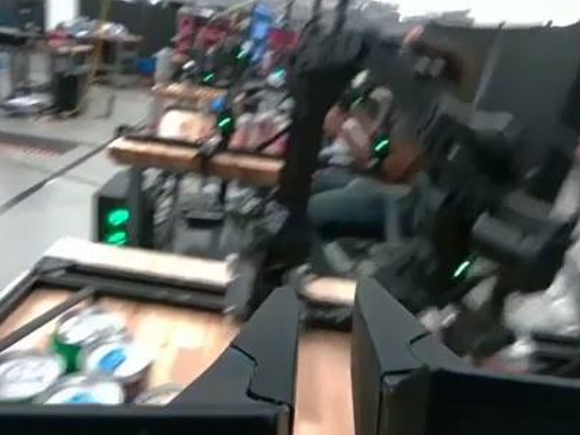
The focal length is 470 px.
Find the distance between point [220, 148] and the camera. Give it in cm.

186.4

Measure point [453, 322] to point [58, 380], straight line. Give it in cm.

36.1

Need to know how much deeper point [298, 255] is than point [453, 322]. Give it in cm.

22.5

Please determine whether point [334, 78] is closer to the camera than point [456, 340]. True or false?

False.

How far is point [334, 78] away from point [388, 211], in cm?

144.5

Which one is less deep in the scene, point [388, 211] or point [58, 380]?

point [58, 380]

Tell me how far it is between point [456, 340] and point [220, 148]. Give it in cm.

151.7

